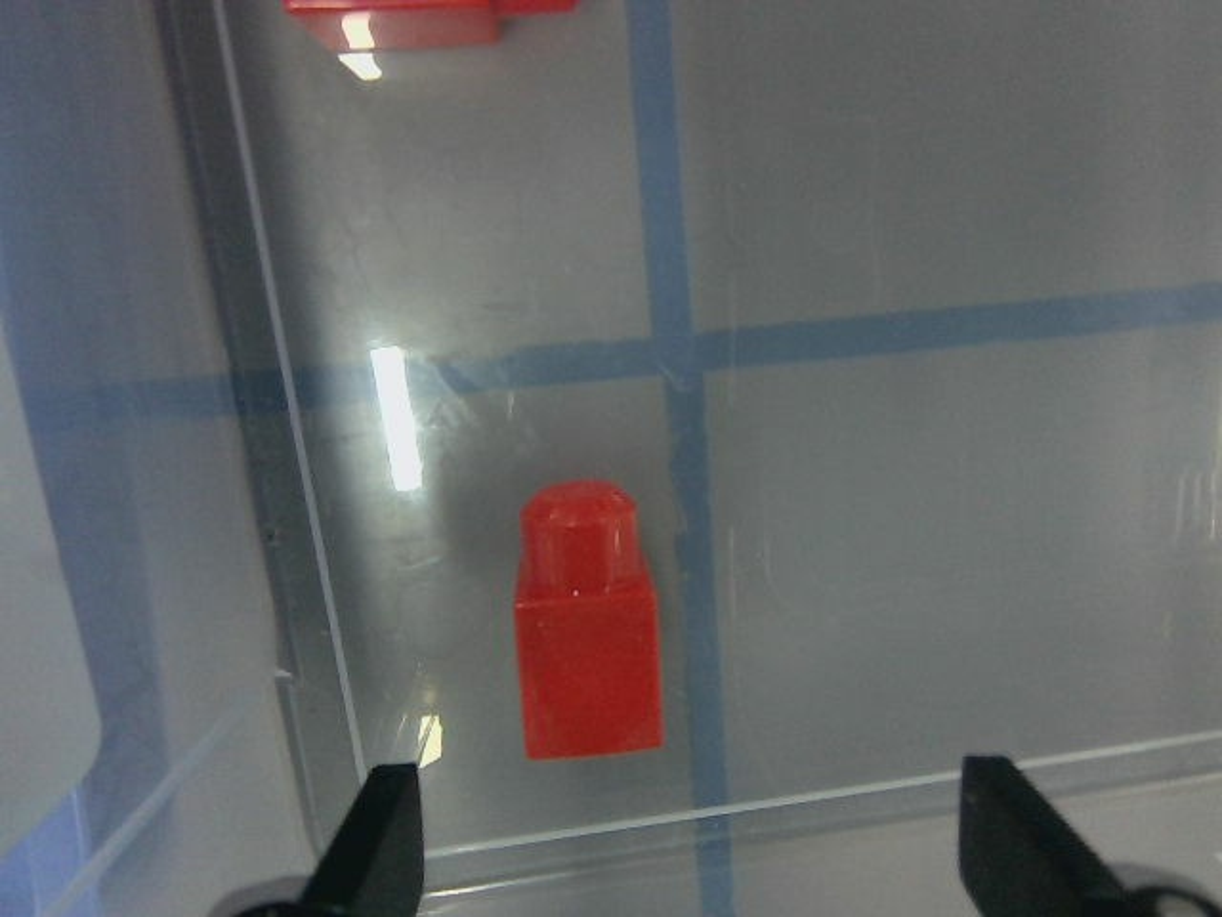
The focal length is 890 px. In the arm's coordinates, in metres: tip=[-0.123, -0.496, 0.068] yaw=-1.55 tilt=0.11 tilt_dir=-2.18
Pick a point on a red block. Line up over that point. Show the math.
Red block: at (587, 600)
Where the gripper would land: (660, 699)
Gap right in the picture ≈ -0.016 m
Gap up in the picture ≈ 0.023 m
Picture right, in the arm's axes = (cos(yaw), sin(yaw)) = (cos(-1.55), sin(-1.55)) = (0.021, -1.000)
Picture up, in the arm's axes = (-sin(yaw), cos(yaw)) = (1.000, 0.021)
Move = gap right · picture right + gap up · picture up = -0.016 · (0.021, -1.000) + 0.023 · (1.000, 0.021) = (0.023, 0.016) m
New position = tip + move = (-0.123, -0.496) + (0.023, 0.016) = (-0.100, -0.480) m
Distance to move = √(0.023² + 0.016²) = 0.028 m
Already lined up (within 0.02 m)? 0.028 ≥ 0.02, so no
